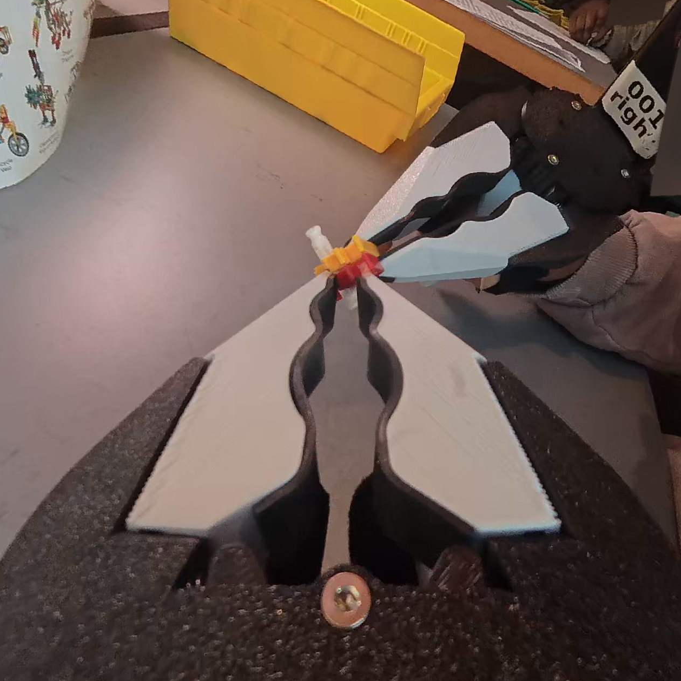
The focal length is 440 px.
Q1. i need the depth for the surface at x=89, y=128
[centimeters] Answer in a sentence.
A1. The depth of the surface at x=89, y=128 is 31.9cm.

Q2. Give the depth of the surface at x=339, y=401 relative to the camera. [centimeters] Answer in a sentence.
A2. The distance between the lens and the surface at x=339, y=401 is 24.0cm.

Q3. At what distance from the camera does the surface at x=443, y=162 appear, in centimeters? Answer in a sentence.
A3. The camera is separated from the surface at x=443, y=162 by 19.0cm.

